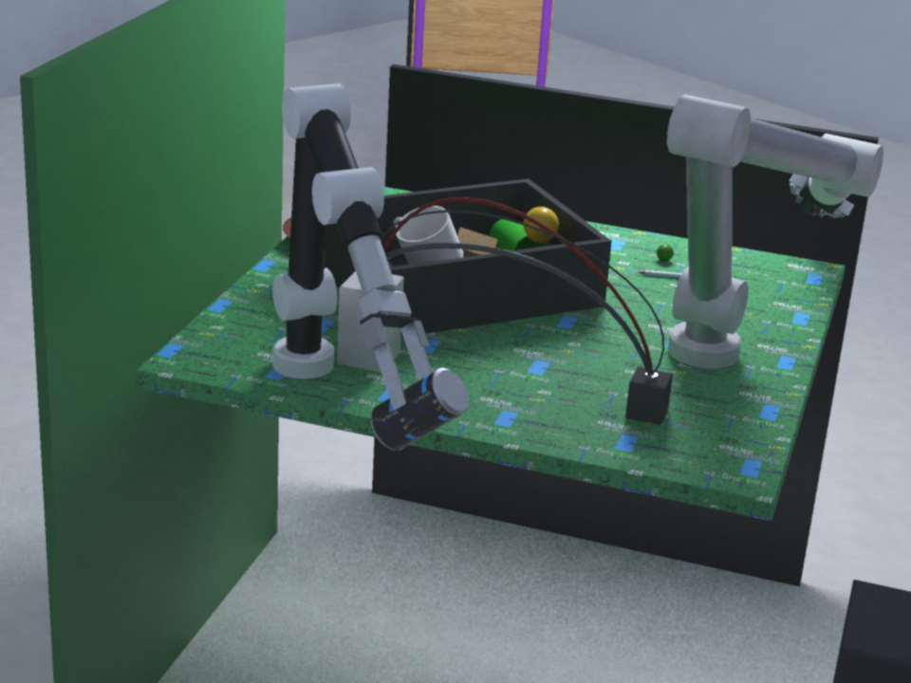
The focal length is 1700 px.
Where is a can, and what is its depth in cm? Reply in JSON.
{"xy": [420, 410], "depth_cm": 217.6}
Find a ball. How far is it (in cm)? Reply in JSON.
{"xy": [664, 252], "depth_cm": 303.8}
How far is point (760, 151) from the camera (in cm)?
252.1
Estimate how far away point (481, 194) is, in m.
3.012
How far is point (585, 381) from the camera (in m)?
2.613
